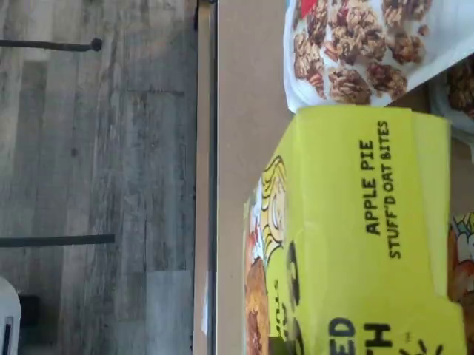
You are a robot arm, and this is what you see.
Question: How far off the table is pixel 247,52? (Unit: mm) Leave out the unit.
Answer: 0

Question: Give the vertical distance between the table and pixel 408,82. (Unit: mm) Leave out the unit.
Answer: 90

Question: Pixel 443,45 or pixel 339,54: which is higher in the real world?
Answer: pixel 443,45

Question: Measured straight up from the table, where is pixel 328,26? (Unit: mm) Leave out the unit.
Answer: 70

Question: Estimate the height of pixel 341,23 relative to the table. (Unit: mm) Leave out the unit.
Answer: 80

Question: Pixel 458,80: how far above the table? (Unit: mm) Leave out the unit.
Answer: 36

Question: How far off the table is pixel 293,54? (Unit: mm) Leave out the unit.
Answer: 29

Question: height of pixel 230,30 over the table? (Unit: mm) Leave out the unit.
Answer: 0

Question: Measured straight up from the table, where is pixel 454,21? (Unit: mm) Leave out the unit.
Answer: 130

